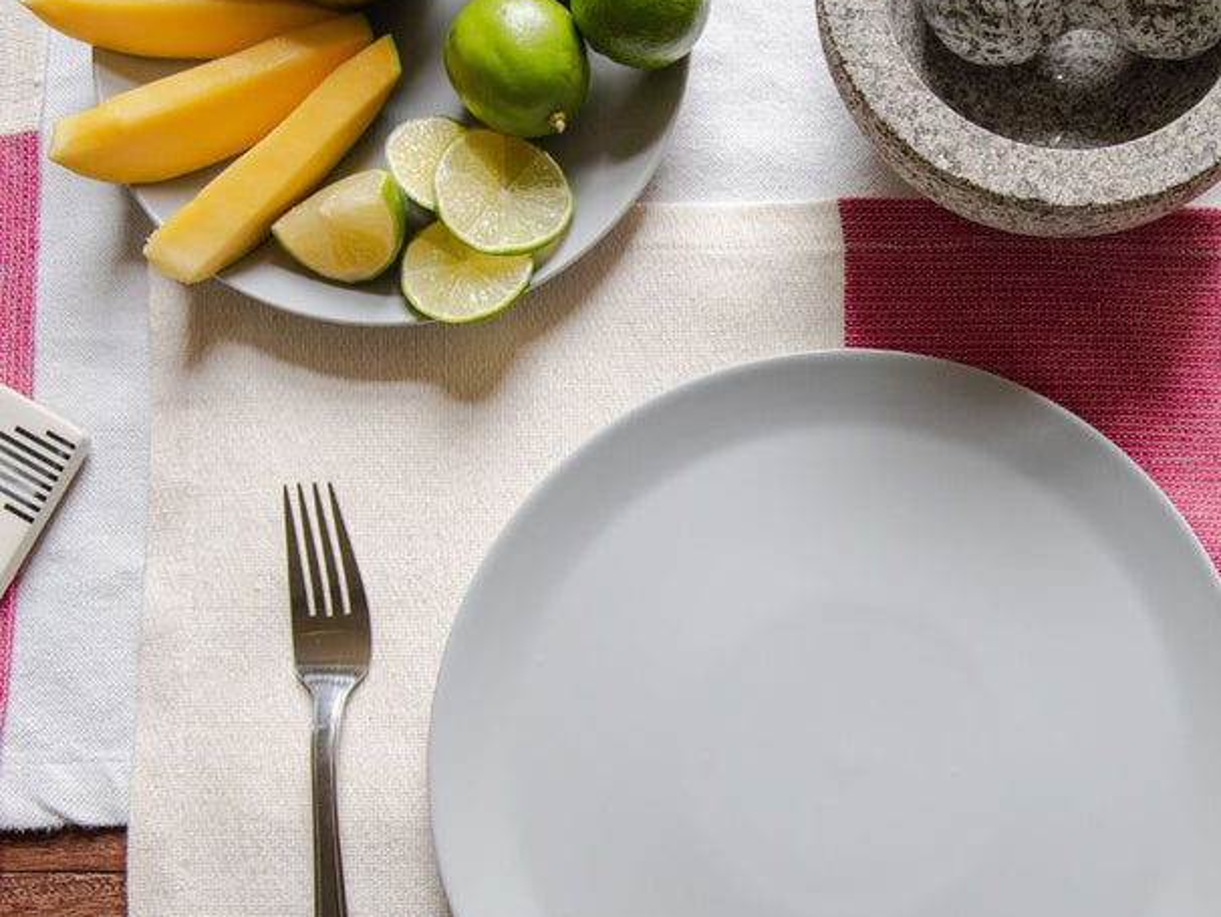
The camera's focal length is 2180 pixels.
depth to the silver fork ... 28 inches
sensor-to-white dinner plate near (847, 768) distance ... 28 inches
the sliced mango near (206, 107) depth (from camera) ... 27 inches
